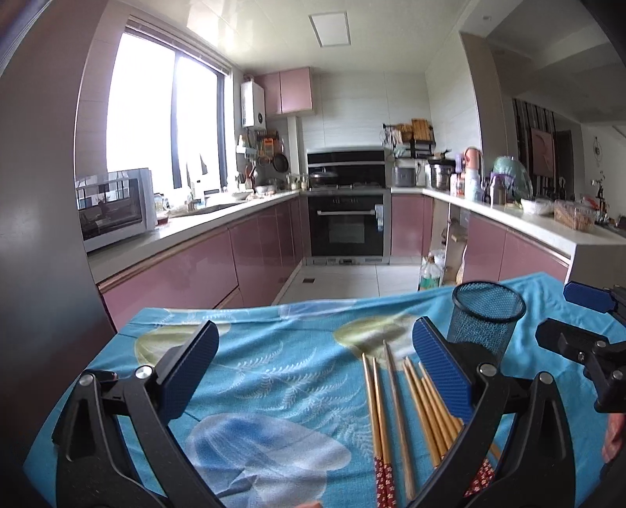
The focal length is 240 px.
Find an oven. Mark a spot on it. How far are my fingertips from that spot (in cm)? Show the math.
Where the fingertips would meet: at (314, 315), depth ~ 13.1 cm
Oven: at (348, 223), depth ~ 236.3 cm
Forward = object depth - fingertip depth = 236.3 - 13.1 = 223.2 cm
Right of the fingertips ~ 33.1 cm
Down from the fingertips ~ -32.3 cm
Straight-line distance = sqrt(forward**2 + right**2 + down**2) = sqrt(223.2**2 + 33.1**2 + (-32.3)**2) = 227.9 cm
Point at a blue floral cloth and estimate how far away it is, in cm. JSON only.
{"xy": [272, 427], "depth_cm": 18.2}
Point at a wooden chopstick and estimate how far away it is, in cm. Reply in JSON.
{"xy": [427, 429], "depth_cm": 15.8}
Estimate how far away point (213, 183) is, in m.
2.115
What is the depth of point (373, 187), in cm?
226.0
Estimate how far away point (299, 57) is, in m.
1.910
